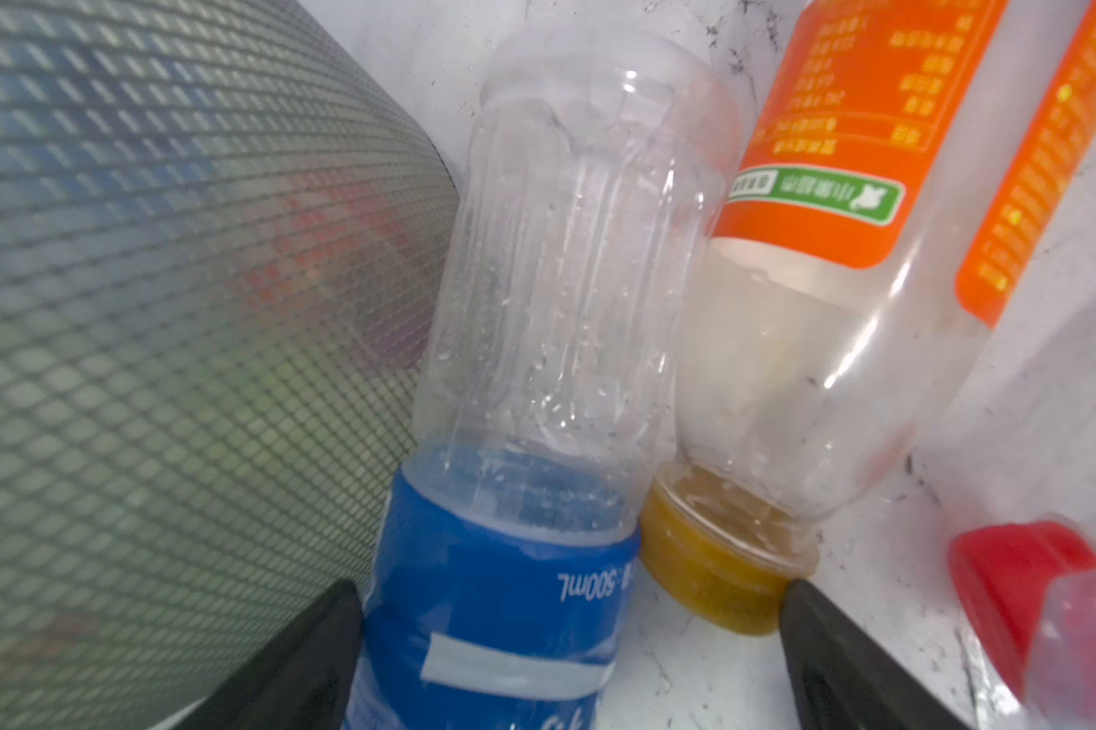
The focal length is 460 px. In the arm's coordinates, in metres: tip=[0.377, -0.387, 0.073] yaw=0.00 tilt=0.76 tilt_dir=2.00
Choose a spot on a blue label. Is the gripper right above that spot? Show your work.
Blue label: at (489, 690)
Where the gripper would land: (632, 558)
Gap right in the picture: about -0.011 m
Gap up in the picture: about -0.010 m
Picture right, in the arm's axes = (cos(yaw), sin(yaw)) = (cos(0.00), sin(0.00)) = (1.000, 0.000)
Picture up, in the arm's axes = (-sin(yaw), cos(yaw)) = (0.000, 1.000)
Move = gap right * picture right + gap up * picture up = -0.011 * (1.000, 0.000) + (-0.010) * (0.000, 1.000) = (-0.011, -0.010) m
New position = tip + move = (0.377, -0.387) + (-0.011, -0.010) = (0.366, -0.397) m
Distance to move = sqrt((-0.011)^2 + (-0.010)^2) = 0.015 m
Lined up (within 0.02 m)? 0.015 < 0.02, so yes
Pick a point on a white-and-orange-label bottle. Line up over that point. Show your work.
White-and-orange-label bottle: at (953, 67)
Where the gripper would land: (632, 558)
Gap right in the picture: about 0.074 m
Gap up in the picture: about 0.088 m
Picture right, in the arm's axes = (cos(yaw), sin(yaw)) = (cos(0.00), sin(0.00)) = (1.000, 0.000)
Picture up, in the arm's axes = (-sin(yaw), cos(yaw)) = (0.000, 1.000)
Move = gap right * picture right + gap up * picture up = 0.074 * (1.000, 0.000) + 0.088 * (0.000, 1.000) = (0.074, 0.088) m
New position = tip + move = (0.377, -0.387) + (0.074, 0.088) = (0.451, -0.299) m
Distance to move = sqrt(0.074^2 + 0.088^2) = 0.115 m
Lined up to begin with (within 0.02 m)? 0.115 >= 0.02, so no
